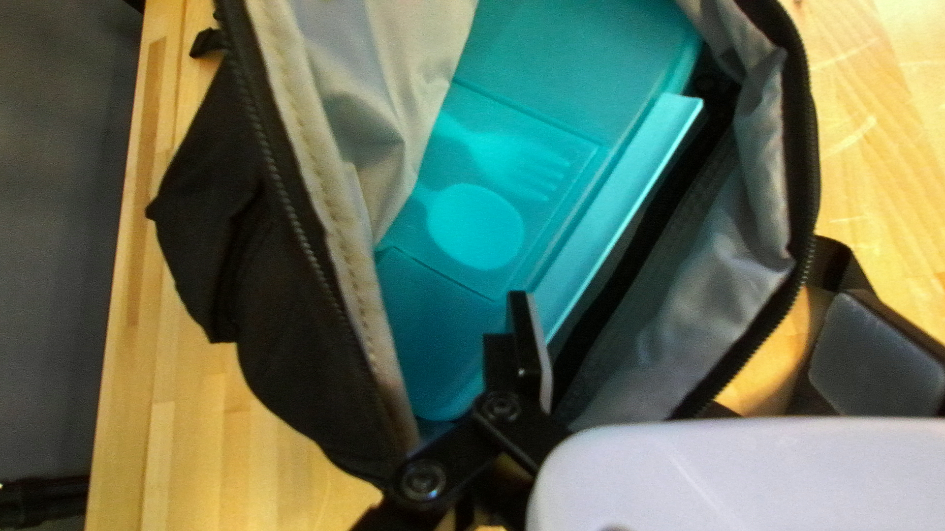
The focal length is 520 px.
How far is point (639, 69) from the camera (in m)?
0.22
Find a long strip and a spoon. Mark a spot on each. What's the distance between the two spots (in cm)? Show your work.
Long strip: pixel (621, 217), depth ≈ 20.8 cm
Spoon: pixel (475, 228), depth ≈ 23.1 cm
Gap in the image plane ≈ 5.8 cm
Depth gap = 23.1 - 20.8 = 2.3 cm
Distance = √(gap in the image plane² + depth gap²) = √(5.8² + 2.3²) = 6.2 cm
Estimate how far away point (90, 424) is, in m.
0.61
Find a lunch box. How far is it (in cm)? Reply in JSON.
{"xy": [427, 315], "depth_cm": 23.0}
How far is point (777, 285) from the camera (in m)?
0.18
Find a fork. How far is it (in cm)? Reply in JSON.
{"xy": [512, 168], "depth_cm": 23.1}
